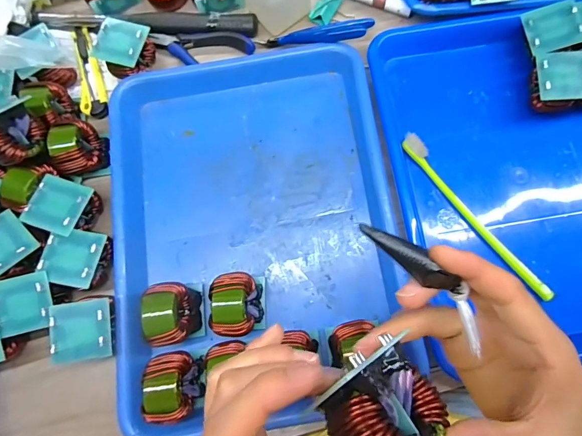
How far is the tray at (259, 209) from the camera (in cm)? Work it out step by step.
Edge pixels: (196, 65), (196, 435)
Physical size ≈ 34.6 cm
Size in pixels = 435 − 65 = 370 px
Focal length ≈ 380 px
Depth = focal length × physical size ÷ size in pixels = 380 × 34.6 ÷ 370 = 35.5 cm
